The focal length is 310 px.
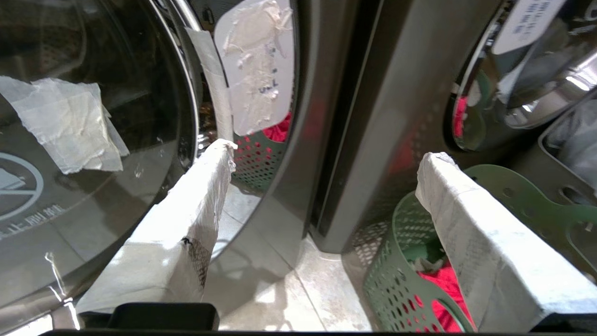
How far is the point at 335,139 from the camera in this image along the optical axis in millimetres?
372

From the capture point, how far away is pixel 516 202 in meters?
0.496

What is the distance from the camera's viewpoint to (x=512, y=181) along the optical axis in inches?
19.34

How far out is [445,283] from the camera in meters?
0.515

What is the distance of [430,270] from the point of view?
0.557 m
